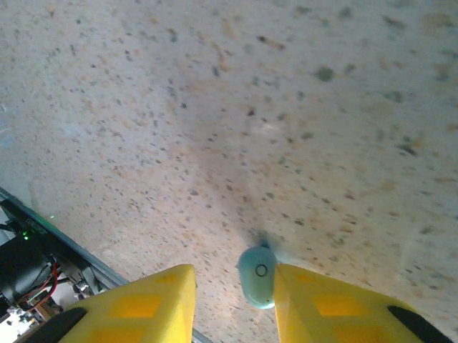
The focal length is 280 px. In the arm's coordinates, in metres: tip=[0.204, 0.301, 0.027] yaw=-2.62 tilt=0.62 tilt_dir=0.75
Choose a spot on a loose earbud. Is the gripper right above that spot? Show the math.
Loose earbud: pixel (257, 277)
Where the gripper would land: (255, 251)
Error right in the image ≈ 0.004 m
Error up in the image ≈ -0.007 m
Image right, in the arm's axes = (cos(yaw), sin(yaw)) = (cos(-2.62), sin(-2.62)) = (-0.867, -0.498)
Image up, in the arm's axes = (-sin(yaw), cos(yaw)) = (0.498, -0.867)
Move = error right × image right + error up × image up = 0.004 × (-0.867, -0.498) + (-0.007) × (0.498, -0.867) = (-0.007, 0.004) m
New position = tip + move = (0.204, 0.301) + (-0.007, 0.004) = (0.197, 0.305) m
Length of the move = √((-0.007)² + 0.004²) = 0.008 m
Lined up (within 0.02 m)? 0.008 < 0.02, so yes
